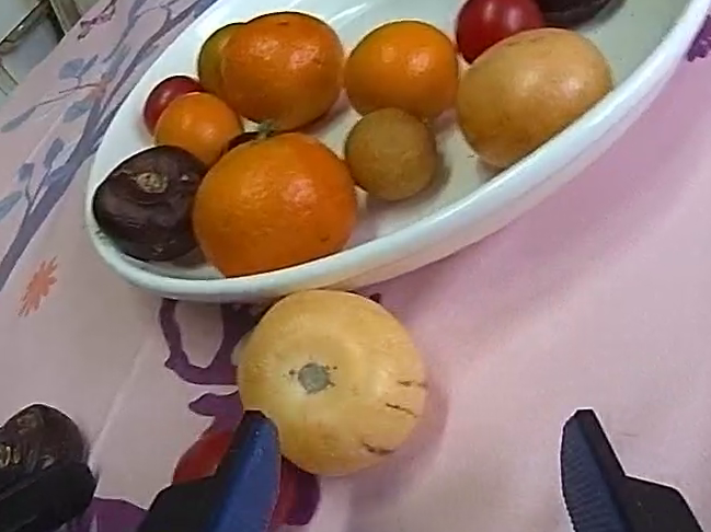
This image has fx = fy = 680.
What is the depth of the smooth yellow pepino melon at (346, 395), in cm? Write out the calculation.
Physical span ≈ 4.2 cm
Edges: (273, 307), (394, 451)
Span in the image = √((394 − 273)² + (451 − 307)²) = 188 px
Depth = focal length × physical span / span in the image = 680 × 4.2 / 188 = 15.2 cm
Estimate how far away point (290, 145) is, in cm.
17.7
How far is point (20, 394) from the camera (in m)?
0.245
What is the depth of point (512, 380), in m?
0.157
